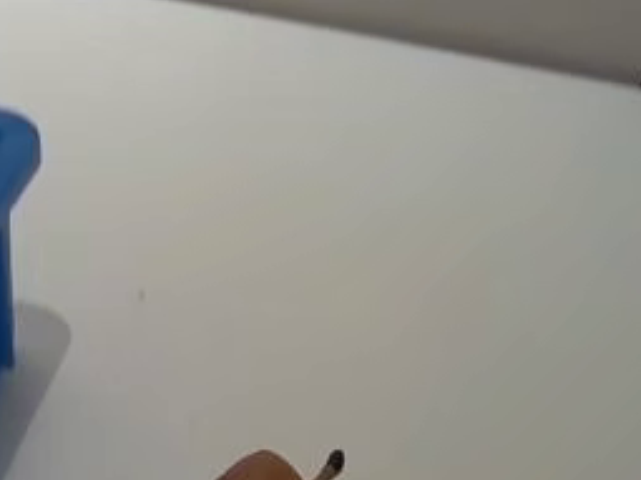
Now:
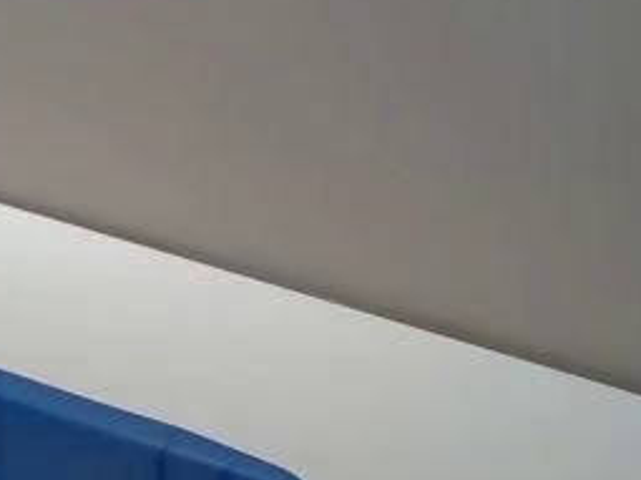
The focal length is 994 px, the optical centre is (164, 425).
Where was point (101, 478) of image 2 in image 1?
out of view
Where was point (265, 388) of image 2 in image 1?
[4, 75]
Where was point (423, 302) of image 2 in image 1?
out of view
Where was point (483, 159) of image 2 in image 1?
out of view
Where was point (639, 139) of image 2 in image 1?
out of view
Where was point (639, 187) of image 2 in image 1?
out of view
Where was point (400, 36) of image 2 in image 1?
out of view
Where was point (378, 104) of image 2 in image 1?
out of view
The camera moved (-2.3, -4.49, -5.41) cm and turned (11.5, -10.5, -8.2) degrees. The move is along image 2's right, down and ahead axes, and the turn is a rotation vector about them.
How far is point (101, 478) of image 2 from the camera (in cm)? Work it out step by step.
Same point in image 1: out of view, so can't triangulate
Depth ~ 35.4 cm
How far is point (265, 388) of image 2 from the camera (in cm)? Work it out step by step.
Same point in image 1: (4, 75)
Lens distortion: small
Without the rotation = (4, 75) rotated by (-11.5, 10.5, 8.2) degrees = (225, 284)
Parallax in y = 284 - 388 = -104 px
Pixels from centre = 284 - 425 = -141 px
Depth = (focal length * move down - pixels from centre * move ahead) / parallax = (994 * (-4.49) - (-141) * (-5.41)) / (-104) = (-4463.06 - 762.81) / (-104) = -5225.87 / (-104) = 50.2 cm
